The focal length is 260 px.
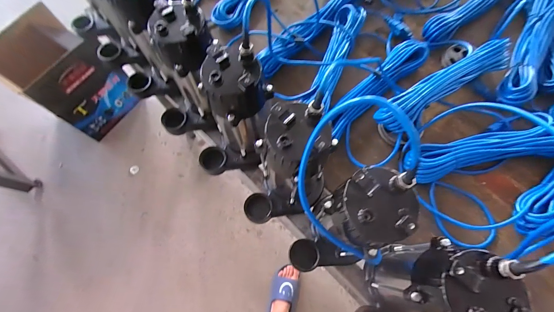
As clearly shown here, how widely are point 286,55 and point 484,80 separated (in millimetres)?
482

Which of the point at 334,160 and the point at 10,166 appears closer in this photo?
the point at 334,160

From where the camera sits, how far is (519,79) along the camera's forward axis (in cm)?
57.2

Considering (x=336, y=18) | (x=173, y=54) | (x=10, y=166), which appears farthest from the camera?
(x=10, y=166)

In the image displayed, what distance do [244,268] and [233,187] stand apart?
387 mm

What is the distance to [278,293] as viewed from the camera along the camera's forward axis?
3.715 feet

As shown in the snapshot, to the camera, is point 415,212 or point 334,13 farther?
point 334,13

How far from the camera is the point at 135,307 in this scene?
123.7 cm

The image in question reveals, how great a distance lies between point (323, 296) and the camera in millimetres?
1198

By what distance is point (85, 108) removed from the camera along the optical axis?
4.390ft

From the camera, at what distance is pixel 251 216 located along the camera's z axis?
0.491 m

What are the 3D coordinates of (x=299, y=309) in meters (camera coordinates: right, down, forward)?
(0.099, 0.681, 1.163)

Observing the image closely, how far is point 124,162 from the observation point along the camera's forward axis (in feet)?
4.913

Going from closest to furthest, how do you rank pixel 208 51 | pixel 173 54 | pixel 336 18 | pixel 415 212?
pixel 415 212 → pixel 208 51 → pixel 173 54 → pixel 336 18

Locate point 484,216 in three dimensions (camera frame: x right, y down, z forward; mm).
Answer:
(402, 117, 510)

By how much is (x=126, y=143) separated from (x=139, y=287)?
2.535ft

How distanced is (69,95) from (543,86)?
167.9 centimetres

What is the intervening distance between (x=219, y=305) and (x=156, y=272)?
35.8cm

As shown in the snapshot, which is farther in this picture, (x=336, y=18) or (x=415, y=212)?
(x=336, y=18)

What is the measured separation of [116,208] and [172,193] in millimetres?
299

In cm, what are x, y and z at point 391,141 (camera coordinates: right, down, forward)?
(24.4, -3.0, 56.3)

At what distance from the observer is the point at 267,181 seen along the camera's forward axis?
0.513 m

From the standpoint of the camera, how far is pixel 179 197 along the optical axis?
134.2cm
